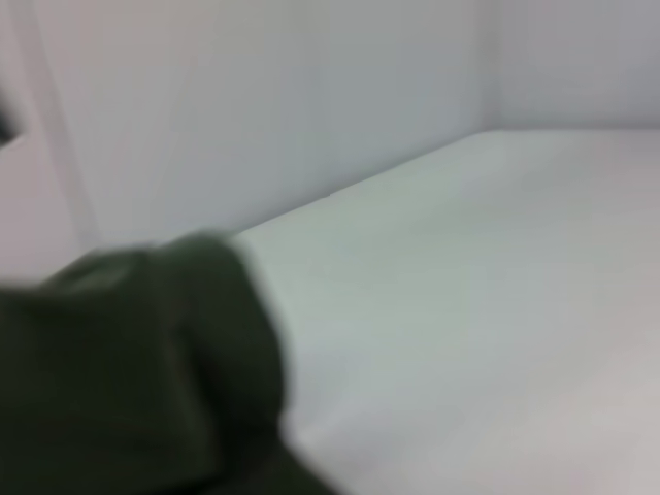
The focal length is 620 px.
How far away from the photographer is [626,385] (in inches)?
15.30

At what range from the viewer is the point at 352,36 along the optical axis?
3.189 feet

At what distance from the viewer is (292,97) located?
3.065 ft

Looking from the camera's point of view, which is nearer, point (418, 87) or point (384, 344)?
point (384, 344)

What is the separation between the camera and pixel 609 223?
641 millimetres

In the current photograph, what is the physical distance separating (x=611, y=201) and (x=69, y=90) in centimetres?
64.4

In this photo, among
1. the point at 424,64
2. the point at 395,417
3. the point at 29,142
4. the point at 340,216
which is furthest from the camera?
the point at 424,64

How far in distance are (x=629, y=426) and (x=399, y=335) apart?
194mm

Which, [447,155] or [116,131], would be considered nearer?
[116,131]

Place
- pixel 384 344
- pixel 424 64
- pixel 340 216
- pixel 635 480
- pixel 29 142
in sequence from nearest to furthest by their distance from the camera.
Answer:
1. pixel 635 480
2. pixel 384 344
3. pixel 29 142
4. pixel 340 216
5. pixel 424 64

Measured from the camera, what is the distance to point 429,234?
72.5cm

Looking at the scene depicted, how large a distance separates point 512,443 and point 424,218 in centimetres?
45.5

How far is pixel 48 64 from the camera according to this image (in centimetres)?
74.1

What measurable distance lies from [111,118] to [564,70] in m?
0.748

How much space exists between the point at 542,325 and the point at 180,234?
552 millimetres

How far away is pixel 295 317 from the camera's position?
1.925ft

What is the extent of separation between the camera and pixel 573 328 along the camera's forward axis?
18.27 inches

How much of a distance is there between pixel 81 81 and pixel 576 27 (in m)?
0.771

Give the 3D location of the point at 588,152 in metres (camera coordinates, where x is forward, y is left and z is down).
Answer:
(0.919, -0.368, -0.142)

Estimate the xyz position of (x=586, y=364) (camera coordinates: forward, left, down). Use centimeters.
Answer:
(41.8, -16.6, 7.6)

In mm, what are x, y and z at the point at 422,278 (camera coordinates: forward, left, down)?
(608, -84, 29)

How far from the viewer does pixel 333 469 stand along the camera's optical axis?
371 mm
